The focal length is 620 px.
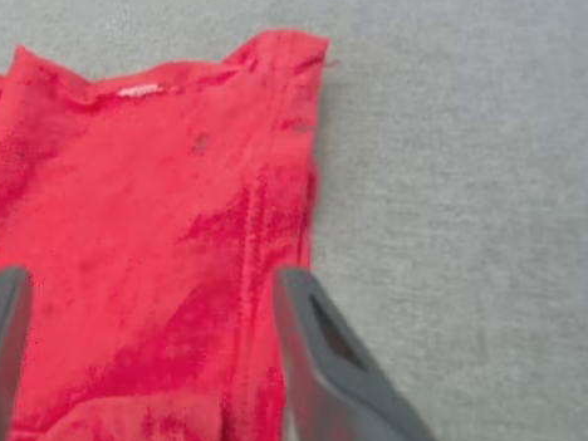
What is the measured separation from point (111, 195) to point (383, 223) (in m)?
0.09

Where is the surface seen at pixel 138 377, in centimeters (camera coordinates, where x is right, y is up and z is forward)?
(-4.2, -4.3, 16.3)

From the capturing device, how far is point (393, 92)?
0.830ft

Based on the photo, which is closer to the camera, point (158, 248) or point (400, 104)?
point (158, 248)

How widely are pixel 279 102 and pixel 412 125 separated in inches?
2.04

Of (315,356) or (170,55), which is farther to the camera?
(170,55)

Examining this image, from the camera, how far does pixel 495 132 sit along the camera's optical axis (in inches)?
9.22

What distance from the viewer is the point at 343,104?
248mm

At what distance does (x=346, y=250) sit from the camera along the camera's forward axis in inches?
7.84

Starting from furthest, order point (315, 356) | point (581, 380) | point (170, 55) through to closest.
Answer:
point (170, 55) > point (581, 380) > point (315, 356)

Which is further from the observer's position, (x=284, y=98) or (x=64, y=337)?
(x=284, y=98)

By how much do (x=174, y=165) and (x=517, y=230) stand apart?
0.11 meters

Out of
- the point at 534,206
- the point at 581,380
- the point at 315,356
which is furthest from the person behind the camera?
the point at 534,206

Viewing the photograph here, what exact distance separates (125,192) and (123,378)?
7.5 cm

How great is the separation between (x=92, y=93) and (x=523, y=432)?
0.639 ft

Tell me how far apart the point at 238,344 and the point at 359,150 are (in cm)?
9.0

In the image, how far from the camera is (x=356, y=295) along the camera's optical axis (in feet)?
0.62

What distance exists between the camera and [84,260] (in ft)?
0.64

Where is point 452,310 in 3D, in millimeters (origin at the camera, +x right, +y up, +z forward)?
(43, -25, 185)

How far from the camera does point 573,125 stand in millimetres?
237

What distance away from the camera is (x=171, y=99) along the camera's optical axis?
0.789ft

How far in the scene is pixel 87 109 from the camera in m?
0.24

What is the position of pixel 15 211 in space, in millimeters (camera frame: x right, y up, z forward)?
(-101, 4, 209)
